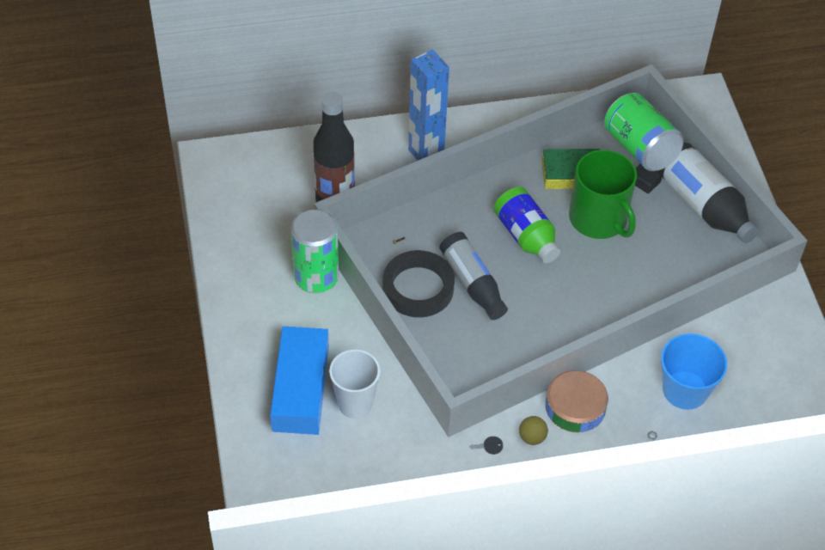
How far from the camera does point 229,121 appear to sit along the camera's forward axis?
100.16 inches

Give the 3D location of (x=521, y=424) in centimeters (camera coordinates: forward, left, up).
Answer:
(211.1, -14.8, -20.5)

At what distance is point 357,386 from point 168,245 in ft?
3.597

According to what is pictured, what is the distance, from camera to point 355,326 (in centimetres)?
223.5

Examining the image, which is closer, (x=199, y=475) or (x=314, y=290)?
(x=314, y=290)

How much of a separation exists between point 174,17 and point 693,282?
0.873 m

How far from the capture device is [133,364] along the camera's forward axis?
298.0cm

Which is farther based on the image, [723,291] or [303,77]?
[303,77]

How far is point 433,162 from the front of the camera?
2326mm

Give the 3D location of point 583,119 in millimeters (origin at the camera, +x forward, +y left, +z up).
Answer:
(2447, -271, 247)

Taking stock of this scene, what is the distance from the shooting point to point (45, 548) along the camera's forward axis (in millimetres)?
2747

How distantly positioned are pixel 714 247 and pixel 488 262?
1.127ft

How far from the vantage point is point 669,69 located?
2.646 metres

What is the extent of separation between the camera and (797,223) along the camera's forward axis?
322.1cm

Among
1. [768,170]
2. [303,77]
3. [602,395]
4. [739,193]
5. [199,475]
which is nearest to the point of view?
[602,395]

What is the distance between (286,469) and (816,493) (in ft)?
2.461

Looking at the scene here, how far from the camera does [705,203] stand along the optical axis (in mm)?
2289
